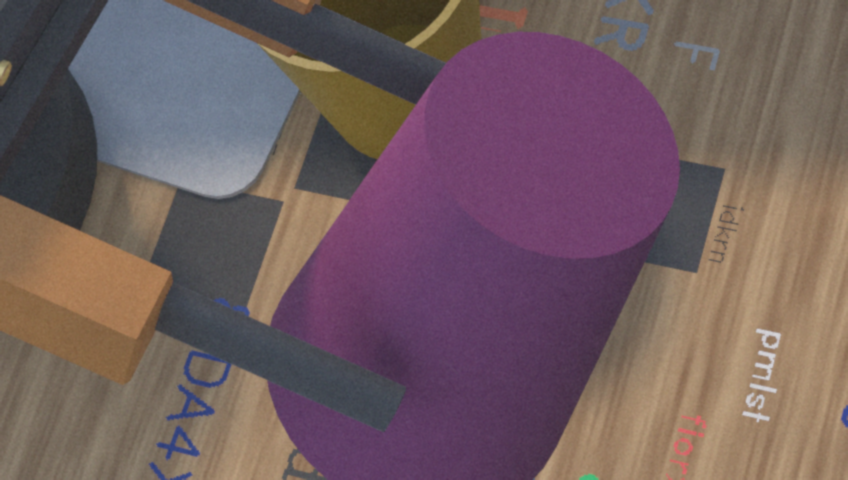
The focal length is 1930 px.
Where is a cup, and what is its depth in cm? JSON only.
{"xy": [484, 262], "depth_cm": 34.6}
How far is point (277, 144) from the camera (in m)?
0.717
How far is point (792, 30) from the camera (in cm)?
69.5
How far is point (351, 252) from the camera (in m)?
0.378
